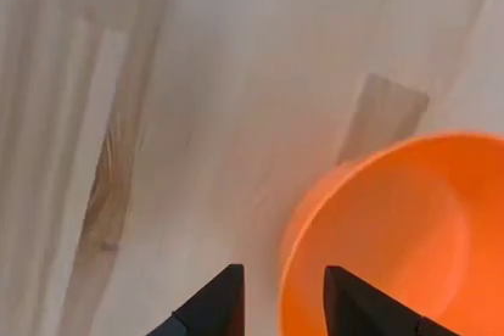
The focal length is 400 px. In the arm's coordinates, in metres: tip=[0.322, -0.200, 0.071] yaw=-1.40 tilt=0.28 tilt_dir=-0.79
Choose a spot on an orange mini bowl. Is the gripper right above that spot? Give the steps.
Orange mini bowl: at (440, 218)
Spot straight below the gripper: (243, 234)
Offset right in the picture ~ 0.086 m
Offset up in the picture ~ 0.006 m
Picture right, in the arm's axes = (cos(yaw), sin(yaw)) = (cos(-1.40), sin(-1.40)) = (0.170, -0.985)
Picture up, in the arm's axes = (-sin(yaw), cos(yaw)) = (0.985, 0.170)
Move = offset right * picture right + offset up * picture up = 0.086 * (0.170, -0.985) + 0.006 * (0.985, 0.170) = (0.021, -0.084) m
New position = tip + move = (0.322, -0.200) + (0.021, -0.084) = (0.343, -0.284) m
Length of the move = sqrt(0.021**2 + (-0.084)**2) = 0.087 m
Lined up (within 0.02 m)? 0.087 >= 0.02, so no
